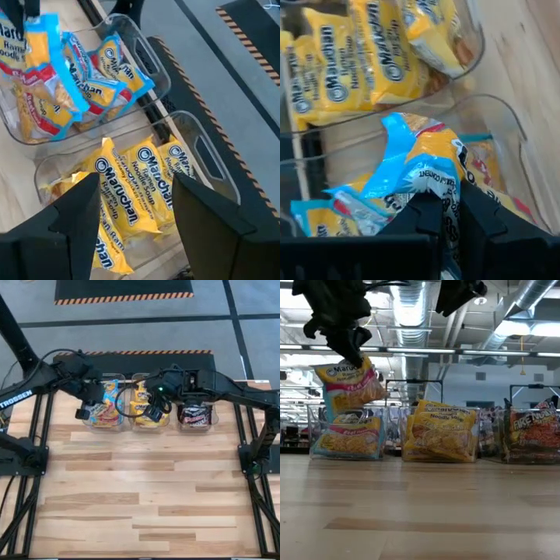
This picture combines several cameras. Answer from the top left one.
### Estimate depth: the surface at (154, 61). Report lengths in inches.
16.9 inches

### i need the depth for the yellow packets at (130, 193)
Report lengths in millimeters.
326 millimeters

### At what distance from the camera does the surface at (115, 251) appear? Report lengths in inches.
11.1 inches

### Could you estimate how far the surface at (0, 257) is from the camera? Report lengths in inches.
1.3 inches

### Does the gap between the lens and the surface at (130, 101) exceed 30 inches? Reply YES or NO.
NO

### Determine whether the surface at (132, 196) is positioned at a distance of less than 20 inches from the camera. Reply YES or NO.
YES

